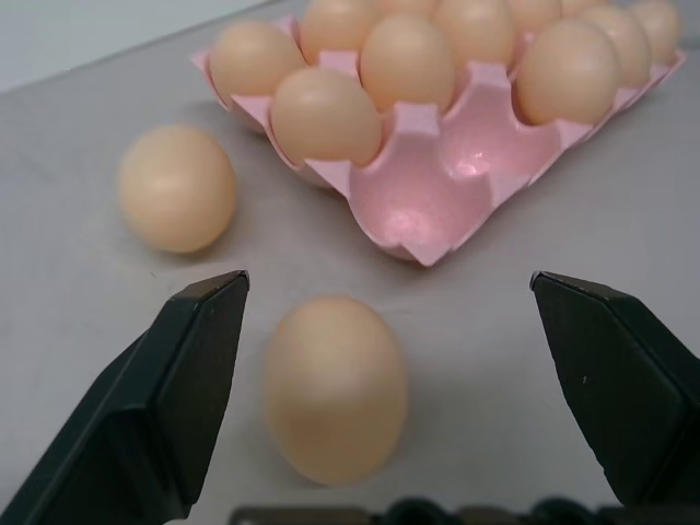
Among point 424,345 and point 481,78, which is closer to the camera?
point 424,345

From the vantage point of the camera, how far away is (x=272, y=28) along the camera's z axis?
173 mm

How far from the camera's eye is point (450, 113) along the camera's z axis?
0.174 meters

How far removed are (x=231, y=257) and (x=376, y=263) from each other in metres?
0.052

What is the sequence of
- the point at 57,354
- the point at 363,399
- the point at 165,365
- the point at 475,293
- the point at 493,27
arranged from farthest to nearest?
the point at 493,27
the point at 475,293
the point at 57,354
the point at 363,399
the point at 165,365

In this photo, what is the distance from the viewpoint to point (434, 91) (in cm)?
16.9

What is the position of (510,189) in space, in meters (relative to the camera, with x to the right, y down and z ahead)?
(0.055, -0.026, 0.147)

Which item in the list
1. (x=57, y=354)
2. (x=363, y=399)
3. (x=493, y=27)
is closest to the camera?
(x=363, y=399)

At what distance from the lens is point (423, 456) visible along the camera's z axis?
0.386 feet

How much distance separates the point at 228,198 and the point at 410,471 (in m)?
0.103

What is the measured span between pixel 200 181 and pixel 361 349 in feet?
0.255

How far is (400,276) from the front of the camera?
0.156 m

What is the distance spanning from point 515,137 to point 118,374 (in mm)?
167

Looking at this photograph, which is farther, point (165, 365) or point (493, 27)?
point (493, 27)

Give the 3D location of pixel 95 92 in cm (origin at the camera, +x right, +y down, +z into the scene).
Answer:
(-12.1, -8.2, 20.2)

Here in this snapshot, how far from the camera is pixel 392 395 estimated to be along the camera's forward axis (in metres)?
0.106

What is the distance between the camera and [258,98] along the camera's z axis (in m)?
0.162

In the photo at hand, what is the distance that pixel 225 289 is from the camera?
0.091 metres

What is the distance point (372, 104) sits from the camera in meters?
0.161

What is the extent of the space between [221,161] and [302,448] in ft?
0.321

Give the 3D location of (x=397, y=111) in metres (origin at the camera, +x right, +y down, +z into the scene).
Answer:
(0.018, -0.058, 0.161)

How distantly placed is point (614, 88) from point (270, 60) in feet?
0.449
